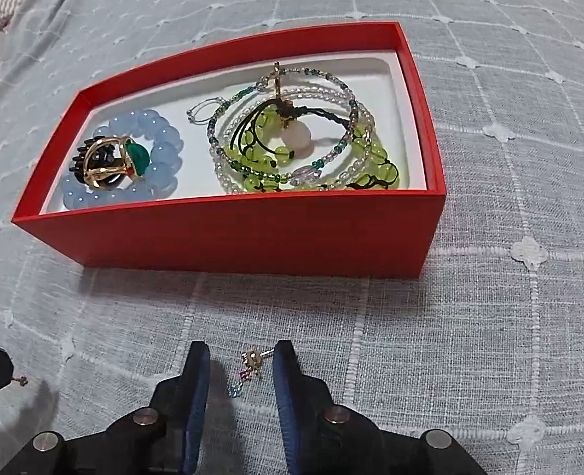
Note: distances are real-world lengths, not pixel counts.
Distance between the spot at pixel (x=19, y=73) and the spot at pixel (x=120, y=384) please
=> Somewhere around 68.7 centimeters.
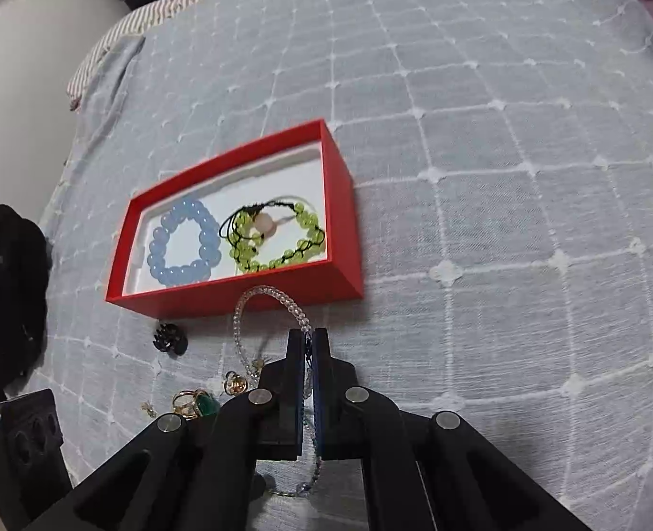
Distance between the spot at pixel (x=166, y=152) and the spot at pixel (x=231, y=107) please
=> Somewhere around 11.2 centimeters.
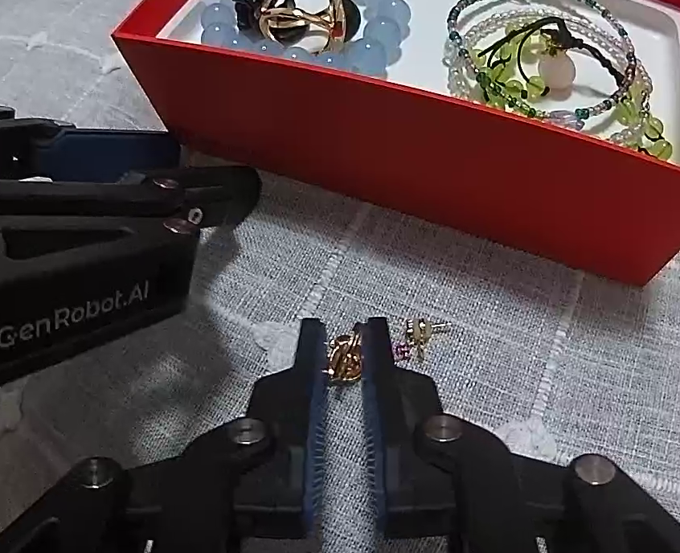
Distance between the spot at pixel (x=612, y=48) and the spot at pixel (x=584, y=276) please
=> Somewhere around 7.2 centimeters.
